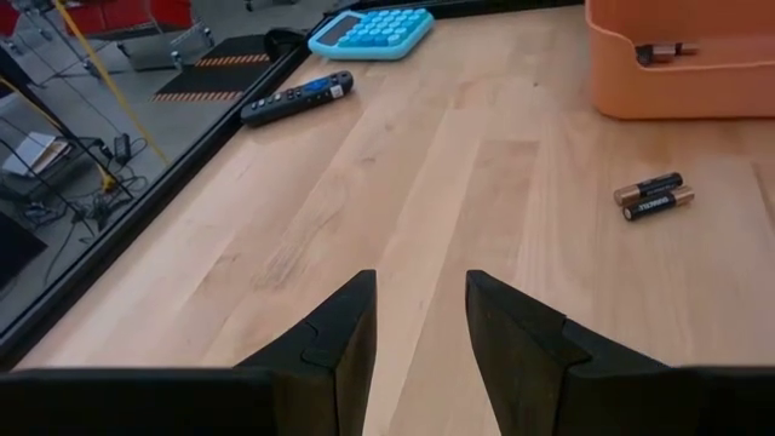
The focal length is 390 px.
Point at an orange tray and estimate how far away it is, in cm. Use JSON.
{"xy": [715, 84], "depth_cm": 27.5}
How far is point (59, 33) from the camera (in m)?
3.74
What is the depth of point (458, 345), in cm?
22.8
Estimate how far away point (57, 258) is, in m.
2.06
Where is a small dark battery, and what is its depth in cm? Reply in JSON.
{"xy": [627, 194], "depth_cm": 26.1}
